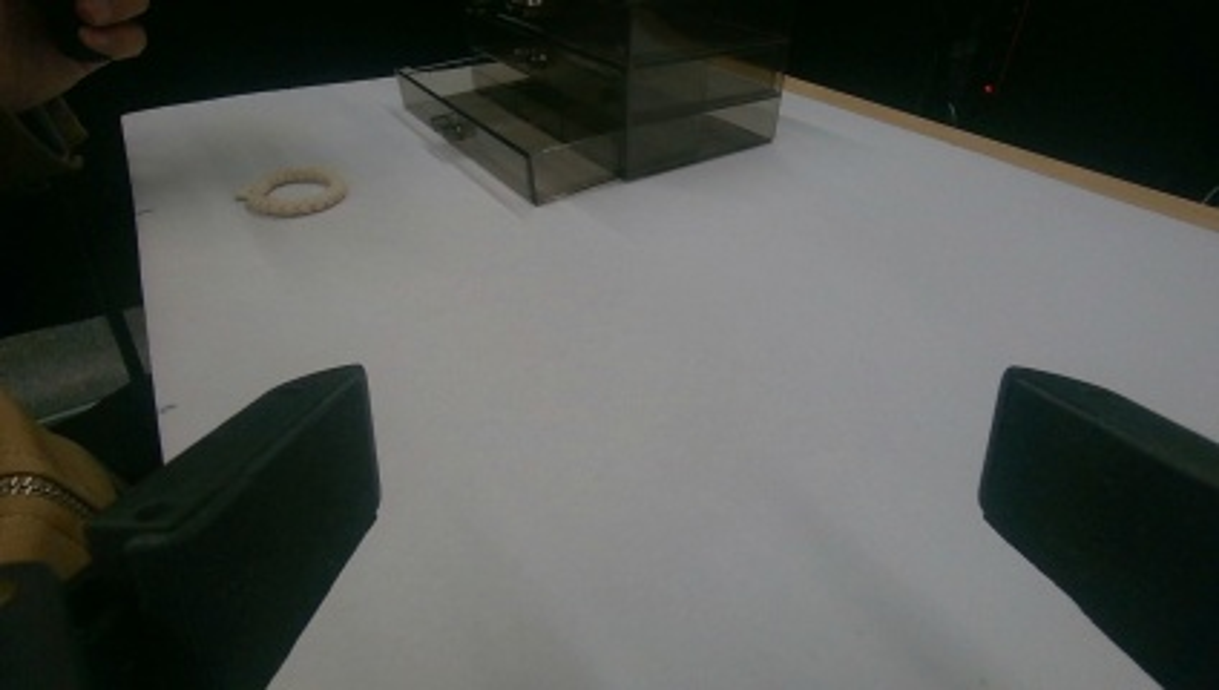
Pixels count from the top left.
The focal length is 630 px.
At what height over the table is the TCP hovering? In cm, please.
8.5 cm
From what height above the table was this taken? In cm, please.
15.9 cm
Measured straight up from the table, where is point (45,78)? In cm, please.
6.4 cm
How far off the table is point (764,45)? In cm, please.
7.0 cm
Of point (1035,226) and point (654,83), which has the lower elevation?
Point (1035,226)
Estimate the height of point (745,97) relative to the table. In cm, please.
3.9 cm
